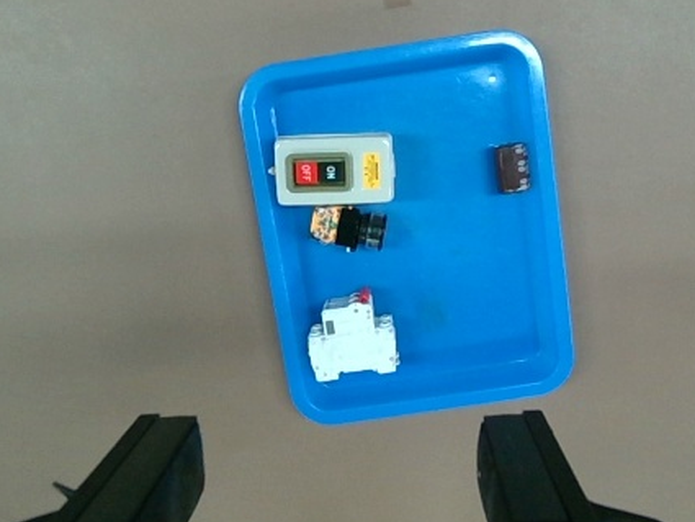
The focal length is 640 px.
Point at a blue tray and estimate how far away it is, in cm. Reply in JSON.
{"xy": [458, 298], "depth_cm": 60.5}
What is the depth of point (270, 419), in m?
0.626
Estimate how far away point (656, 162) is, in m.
0.585
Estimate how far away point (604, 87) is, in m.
0.575
